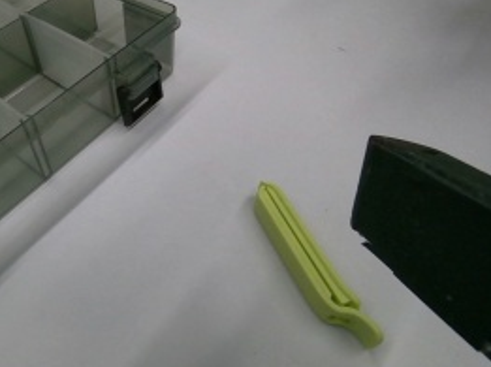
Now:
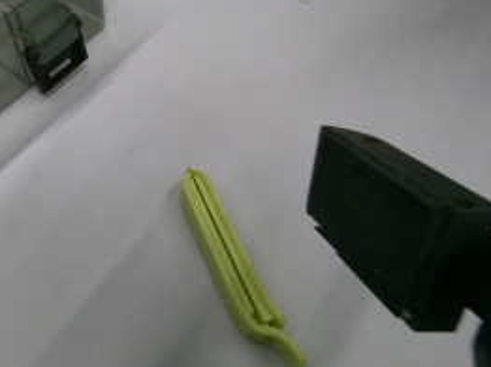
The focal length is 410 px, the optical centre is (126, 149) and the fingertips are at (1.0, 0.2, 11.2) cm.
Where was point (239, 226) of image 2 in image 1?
[310, 227]
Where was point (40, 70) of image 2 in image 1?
[128, 105]
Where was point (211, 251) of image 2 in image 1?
[288, 245]
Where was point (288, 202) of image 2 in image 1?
[344, 212]
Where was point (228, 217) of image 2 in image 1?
[300, 219]
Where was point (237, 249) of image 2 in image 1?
[311, 244]
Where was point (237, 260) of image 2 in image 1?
[311, 253]
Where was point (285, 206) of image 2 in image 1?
[345, 213]
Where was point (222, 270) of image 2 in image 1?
[300, 260]
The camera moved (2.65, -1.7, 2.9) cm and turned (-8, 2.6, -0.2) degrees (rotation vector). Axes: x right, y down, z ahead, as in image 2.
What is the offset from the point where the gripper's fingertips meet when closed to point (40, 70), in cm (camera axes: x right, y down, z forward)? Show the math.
In image 1: (128, 105)
Lens distortion: small
With the camera's turn undone = (128, 105) rotated by (8, -2.6, 0.2) degrees = (109, 46)
Disparity in x = 109 - 40 = 69 px
Pixels from centre = 109 - 126 = -17 px
Depth = (focal length × move right - pixels from centre × move ahead) / disparity = (410 × 2.65 - (-17) × 2.9) / 69 = (1086.5 - (-49.3)) / 69 = 1135.8 / 69 = 16.5 cm
Right of the camera = (x - centre x) × depth / focal length = (40 - 126) × 16.5 / 410 = -3.5 cm
Down from the camera = (y - centre y) × depth / focal length = (70 - 149) × 16.5 / 410 = -3.2 cm
From the fingertips = (right, down, depth) - fingertips = (-3.5, -3.2, 16.5) - (1.0, 0.2, 11.2) = (-4.5, -3.4, 5.3) cm
If I closed now, would that point be between the fingertips? no
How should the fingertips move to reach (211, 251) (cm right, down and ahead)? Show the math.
In image 1: (288, 245)
Lens distortion: small
With the camera's turn undone = (288, 245) rotated by (8, -2.6, 0.2) degrees = (263, 186)
Disparity in y = 186 - 251 = -65 px
Pixels from centre = 186 - 149 = 37 px
Depth = (focal length × move down - pixels from centre × move ahead) / disparity = (410 × (-1.7) - 37 × 2.9) / (-65) = (-697 - 107.3) / (-65) = -804.3 / (-65) = 12.4 cm
Right of the camera = (x - centre x) × depth / focal length = (211 - 126) × 12.4 / 410 = 2.6 cm
Down from the camera = (y - centre y) × depth / focal length = (251 - 149) × 12.4 / 410 = 3.1 cm
From the fingertips = (right, down, depth) - fingertips = (2.6, 3.1, 12.4) - (1.0, 0.2, 11.2) = (1.6, 2.9, 1.2) cm
If I closed now, would that point be between the fingertips? no
